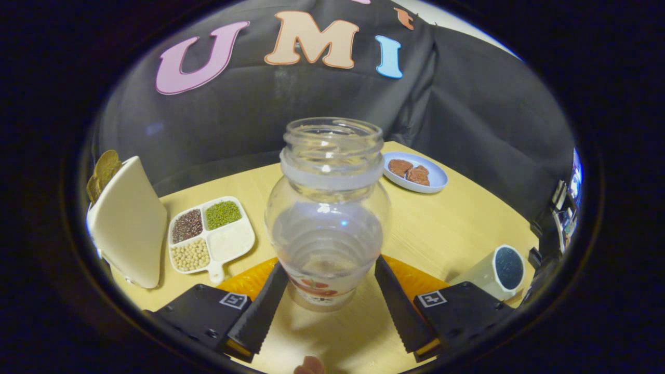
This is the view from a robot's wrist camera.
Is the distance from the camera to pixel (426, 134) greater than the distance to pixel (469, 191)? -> Yes
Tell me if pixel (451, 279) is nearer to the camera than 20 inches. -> Yes
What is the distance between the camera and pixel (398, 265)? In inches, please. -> 4.7 inches
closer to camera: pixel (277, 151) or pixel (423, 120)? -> Pixel (277, 151)
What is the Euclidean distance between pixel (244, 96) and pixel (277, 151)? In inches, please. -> 9.1 inches
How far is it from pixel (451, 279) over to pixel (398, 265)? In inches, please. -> 6.4 inches
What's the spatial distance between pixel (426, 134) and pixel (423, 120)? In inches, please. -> 3.8 inches
